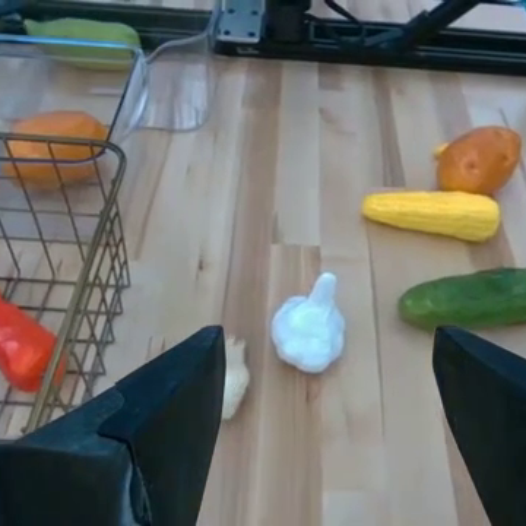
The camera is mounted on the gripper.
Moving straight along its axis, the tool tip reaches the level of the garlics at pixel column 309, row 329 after 0.202 m.
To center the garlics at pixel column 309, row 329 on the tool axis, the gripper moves 0.005 m to the right and 0.099 m down.
